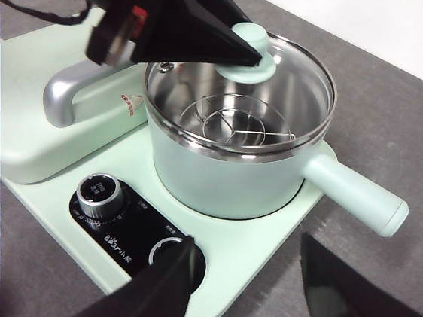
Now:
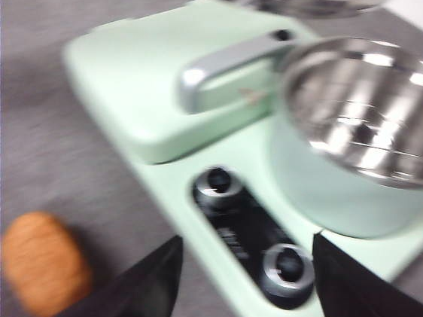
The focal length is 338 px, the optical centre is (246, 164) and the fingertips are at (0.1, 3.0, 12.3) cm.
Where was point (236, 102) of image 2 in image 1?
[114, 109]
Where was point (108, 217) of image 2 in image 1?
out of view
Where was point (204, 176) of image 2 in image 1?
[83, 187]
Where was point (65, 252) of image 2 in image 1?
out of view
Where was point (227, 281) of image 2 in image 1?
[110, 288]
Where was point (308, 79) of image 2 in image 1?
[173, 82]
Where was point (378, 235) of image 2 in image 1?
[271, 211]
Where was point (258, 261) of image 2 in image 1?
[142, 262]
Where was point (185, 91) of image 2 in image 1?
[52, 104]
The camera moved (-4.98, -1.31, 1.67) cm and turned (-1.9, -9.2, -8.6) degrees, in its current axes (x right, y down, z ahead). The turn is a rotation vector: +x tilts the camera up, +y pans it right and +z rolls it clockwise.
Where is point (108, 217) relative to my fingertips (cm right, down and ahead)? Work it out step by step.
Match in image 1: out of view, so can't triangulate
Estimated depth ≈ 32.5 cm
Right of the camera = (x − centre x) × depth / focal length = (108 − 246) × 32.5 / 338 = -13.3 cm
Down from the camera = (y − centre y) × depth / focal length = (217 − 164) × 32.5 / 338 = 5.1 cm
Offset = (right, down, depth) − fingertips = (-13.3, 5.1, 32.5) − (0.1, 3.0, 12.3) = (-13.4, 2.1, 20.2) cm
Would the fingertips close on that exact spot? no
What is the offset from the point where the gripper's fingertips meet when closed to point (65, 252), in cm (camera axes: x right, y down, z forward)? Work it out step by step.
Match in image 1: out of view, so can't triangulate
Estimated depth ≈ 26.0 cm
Right of the camera = (x − centre x) × depth / focal length = (65 − 246) × 26.0 / 338 = -13.9 cm
Down from the camera = (y − centre y) × depth / focal length = (252 − 164) × 26.0 / 338 = 6.8 cm
Offset = (right, down, depth) − fingertips = (-13.9, 6.8, 26.0) − (0.1, 3.0, 12.3) = (-14.0, 3.8, 13.7) cm
Would the fingertips close on that exact spot? no
